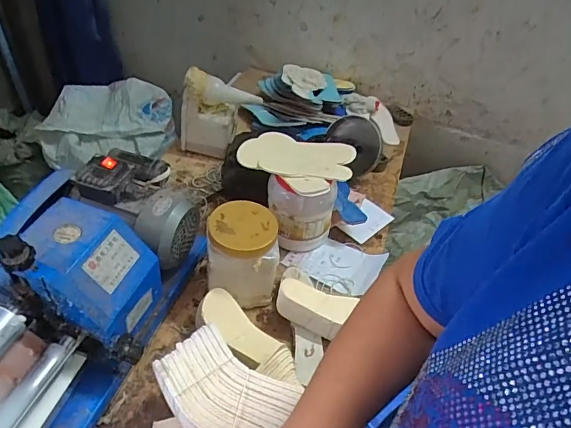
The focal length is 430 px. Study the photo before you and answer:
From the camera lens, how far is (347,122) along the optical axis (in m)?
1.08

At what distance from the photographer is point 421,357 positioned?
0.38m

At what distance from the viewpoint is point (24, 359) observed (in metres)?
0.57

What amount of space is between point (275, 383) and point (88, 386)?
0.29m

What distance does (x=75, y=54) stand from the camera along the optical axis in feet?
5.49

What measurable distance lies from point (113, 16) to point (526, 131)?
4.795 ft

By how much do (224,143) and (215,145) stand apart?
0.079ft

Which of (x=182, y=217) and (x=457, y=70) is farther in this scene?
(x=457, y=70)

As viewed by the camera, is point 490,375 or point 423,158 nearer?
point 490,375

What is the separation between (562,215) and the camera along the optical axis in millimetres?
209

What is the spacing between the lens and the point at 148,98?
5.291 ft

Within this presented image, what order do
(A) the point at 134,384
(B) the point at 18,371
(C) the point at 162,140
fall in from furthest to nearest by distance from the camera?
(C) the point at 162,140 → (A) the point at 134,384 → (B) the point at 18,371

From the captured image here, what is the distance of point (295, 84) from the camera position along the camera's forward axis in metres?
1.12

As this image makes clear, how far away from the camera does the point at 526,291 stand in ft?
0.71

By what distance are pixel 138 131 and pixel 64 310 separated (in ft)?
3.19

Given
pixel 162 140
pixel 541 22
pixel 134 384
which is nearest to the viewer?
pixel 134 384

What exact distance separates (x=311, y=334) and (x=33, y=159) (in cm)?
122.2

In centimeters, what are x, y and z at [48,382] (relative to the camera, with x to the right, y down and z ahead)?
(-31.2, 22.3, 57.3)

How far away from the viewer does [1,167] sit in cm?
146.3

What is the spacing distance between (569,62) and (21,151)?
1.72 meters

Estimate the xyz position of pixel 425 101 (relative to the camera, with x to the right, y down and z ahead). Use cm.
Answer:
(43.5, -35.2, 135.4)

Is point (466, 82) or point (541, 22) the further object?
point (466, 82)

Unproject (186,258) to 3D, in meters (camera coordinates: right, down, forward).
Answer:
(-0.184, 0.082, 0.806)
